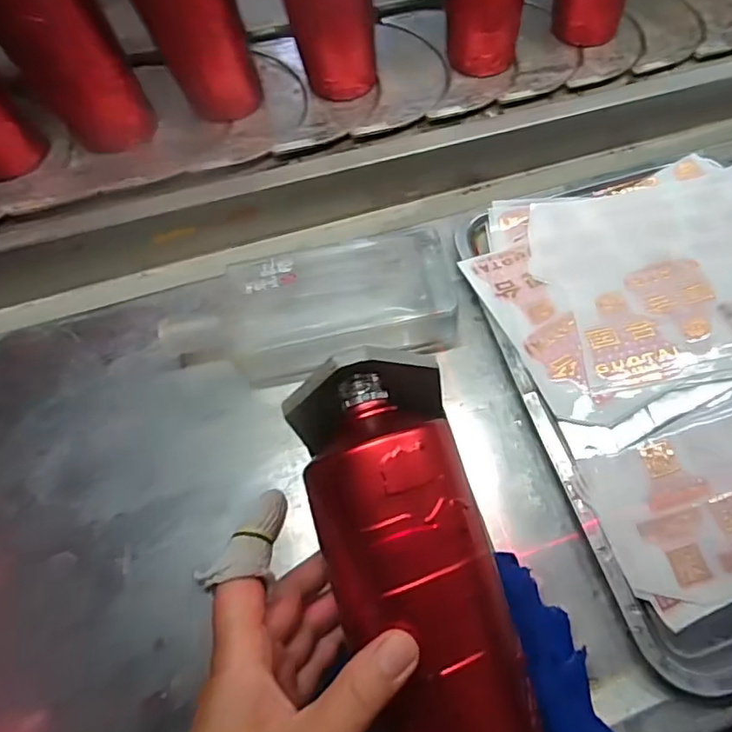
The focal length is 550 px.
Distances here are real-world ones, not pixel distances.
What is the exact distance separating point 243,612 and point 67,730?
18.6cm

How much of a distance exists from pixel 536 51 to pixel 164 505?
22.04 inches

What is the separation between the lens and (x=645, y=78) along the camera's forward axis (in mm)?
511

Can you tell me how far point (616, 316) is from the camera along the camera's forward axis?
0.43 meters

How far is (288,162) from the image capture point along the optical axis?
20.74 inches

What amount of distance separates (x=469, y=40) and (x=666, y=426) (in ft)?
1.33

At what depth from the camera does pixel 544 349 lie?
420 mm

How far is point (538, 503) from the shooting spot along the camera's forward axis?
0.38m

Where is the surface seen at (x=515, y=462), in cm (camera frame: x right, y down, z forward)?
(11.0, 6.8, 39.6)

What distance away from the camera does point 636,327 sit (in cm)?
42.2

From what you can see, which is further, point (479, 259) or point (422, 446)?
point (479, 259)

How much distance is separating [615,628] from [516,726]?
11.9 cm

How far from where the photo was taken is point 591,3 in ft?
1.63

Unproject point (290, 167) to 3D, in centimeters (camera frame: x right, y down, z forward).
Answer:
(-6.9, -19.1, 51.9)

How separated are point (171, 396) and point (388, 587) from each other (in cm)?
27.2

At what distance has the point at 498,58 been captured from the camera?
517 millimetres

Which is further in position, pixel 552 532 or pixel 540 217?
pixel 540 217

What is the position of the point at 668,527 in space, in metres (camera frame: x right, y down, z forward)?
(0.203, 0.107, 0.354)

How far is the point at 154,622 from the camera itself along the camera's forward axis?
0.39 meters

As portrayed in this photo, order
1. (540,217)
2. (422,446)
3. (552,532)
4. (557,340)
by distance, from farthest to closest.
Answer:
(540,217) > (557,340) > (552,532) > (422,446)

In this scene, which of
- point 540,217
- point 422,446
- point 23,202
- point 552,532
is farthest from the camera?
point 23,202

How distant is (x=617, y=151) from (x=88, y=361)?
0.54 m

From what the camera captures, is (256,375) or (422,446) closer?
(422,446)
